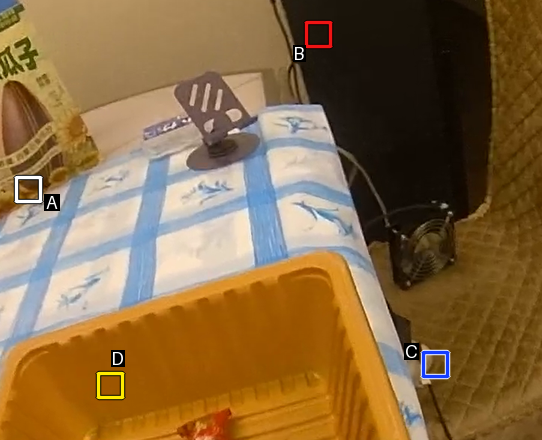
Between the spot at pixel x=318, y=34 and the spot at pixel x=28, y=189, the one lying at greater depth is the spot at pixel x=318, y=34.
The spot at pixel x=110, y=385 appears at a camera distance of 33 centimetres.
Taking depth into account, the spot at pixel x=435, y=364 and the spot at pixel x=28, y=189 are 61 centimetres apart.
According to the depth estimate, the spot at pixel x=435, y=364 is 73 centimetres from the camera.
